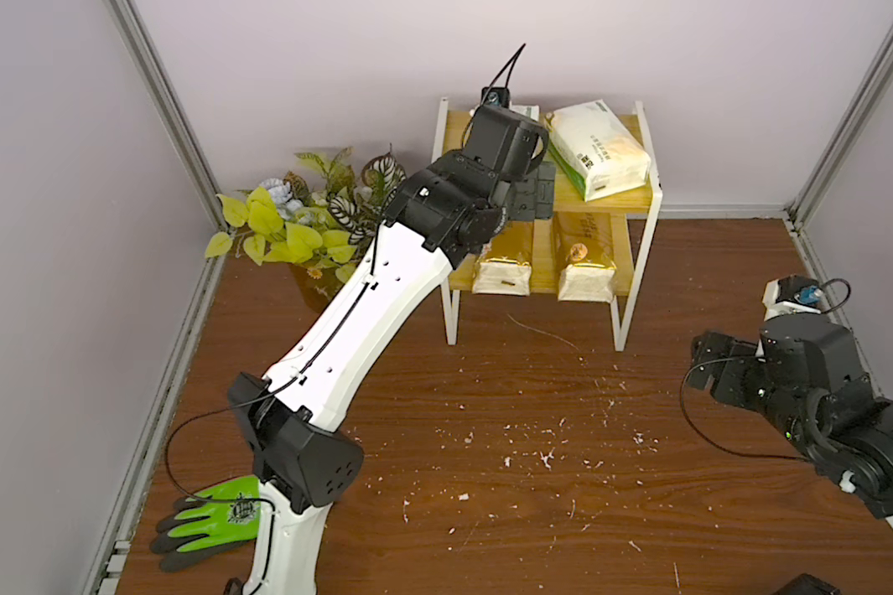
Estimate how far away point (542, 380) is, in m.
0.99
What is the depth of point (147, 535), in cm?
84.2
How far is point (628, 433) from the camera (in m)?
0.94
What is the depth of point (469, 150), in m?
0.58
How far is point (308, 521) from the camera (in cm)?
55.2
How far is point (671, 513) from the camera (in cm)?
86.3
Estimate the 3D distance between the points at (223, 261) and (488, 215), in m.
0.82
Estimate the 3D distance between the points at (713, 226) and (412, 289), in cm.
87.6
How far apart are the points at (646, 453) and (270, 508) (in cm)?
57.3
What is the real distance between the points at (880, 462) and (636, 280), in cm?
45.2
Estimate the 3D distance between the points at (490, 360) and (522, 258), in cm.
24.4
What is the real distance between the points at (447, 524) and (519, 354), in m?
0.30
